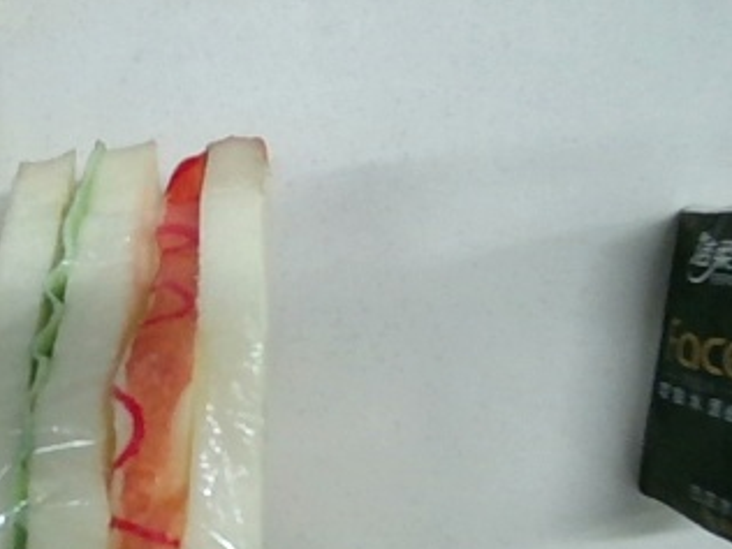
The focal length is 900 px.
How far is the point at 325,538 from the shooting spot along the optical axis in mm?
223

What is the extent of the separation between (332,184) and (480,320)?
0.165 feet

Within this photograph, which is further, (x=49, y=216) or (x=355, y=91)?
(x=355, y=91)

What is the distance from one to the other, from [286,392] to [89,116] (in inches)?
3.19

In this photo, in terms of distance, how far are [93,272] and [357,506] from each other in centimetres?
11.8

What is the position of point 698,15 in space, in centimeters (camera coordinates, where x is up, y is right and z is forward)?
(6.3, 8.0, 24.1)

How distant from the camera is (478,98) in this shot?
22.8 cm

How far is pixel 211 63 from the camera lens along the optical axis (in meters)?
0.213

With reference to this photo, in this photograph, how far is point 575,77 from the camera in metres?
0.234

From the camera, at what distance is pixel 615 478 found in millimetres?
240

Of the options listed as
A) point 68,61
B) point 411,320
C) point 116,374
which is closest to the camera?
point 116,374

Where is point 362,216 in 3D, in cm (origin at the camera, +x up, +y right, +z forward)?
(1.4, -0.2, 22.2)

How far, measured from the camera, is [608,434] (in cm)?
23.9

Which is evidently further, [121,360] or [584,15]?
[584,15]

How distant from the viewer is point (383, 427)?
225mm

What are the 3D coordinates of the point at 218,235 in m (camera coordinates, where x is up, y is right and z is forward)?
(0.006, -0.023, 0.135)

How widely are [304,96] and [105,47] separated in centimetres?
4.8

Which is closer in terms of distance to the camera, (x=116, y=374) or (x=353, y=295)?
(x=116, y=374)

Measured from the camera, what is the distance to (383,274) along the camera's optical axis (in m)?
0.224

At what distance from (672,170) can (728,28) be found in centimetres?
3.7

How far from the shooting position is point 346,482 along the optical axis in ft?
0.734

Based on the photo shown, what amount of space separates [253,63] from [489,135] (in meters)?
0.060

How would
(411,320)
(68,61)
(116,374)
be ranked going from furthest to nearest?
(411,320) → (68,61) → (116,374)
